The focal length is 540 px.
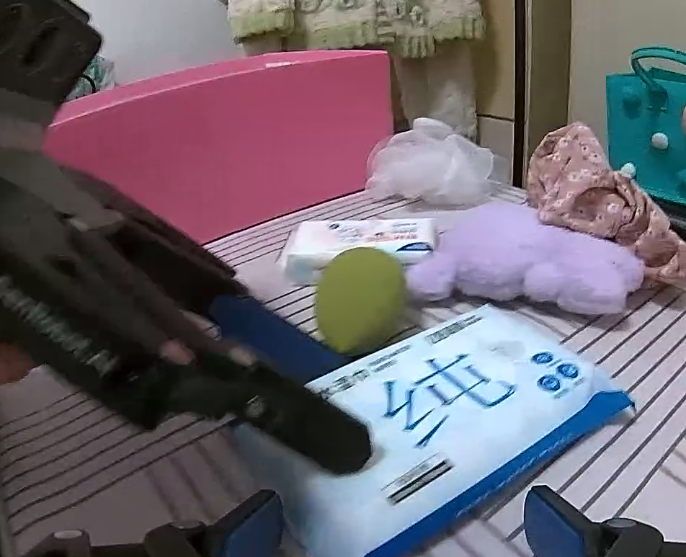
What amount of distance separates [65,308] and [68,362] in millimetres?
11

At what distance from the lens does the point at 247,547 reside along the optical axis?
0.109 meters

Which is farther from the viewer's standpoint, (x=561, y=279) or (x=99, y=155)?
(x=99, y=155)

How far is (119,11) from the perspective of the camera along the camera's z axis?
1305 mm

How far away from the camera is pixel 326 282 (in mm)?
227

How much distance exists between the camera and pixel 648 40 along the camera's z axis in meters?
0.793

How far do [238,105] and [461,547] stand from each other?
11.54 inches

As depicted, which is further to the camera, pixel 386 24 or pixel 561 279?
pixel 386 24

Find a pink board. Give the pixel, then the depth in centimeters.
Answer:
(223, 126), 33.4 centimeters

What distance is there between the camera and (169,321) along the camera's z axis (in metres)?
0.119

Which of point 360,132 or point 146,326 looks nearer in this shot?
point 146,326

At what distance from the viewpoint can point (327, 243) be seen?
0.929 ft

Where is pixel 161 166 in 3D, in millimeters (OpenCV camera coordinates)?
(-113, -72, 317)

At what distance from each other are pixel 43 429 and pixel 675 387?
0.869ft

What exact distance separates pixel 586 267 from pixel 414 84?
1122 mm

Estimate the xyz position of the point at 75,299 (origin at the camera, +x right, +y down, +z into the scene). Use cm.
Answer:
(-5.4, 0.2, 9.9)

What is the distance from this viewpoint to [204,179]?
33.8cm

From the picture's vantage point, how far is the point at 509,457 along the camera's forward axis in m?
0.145
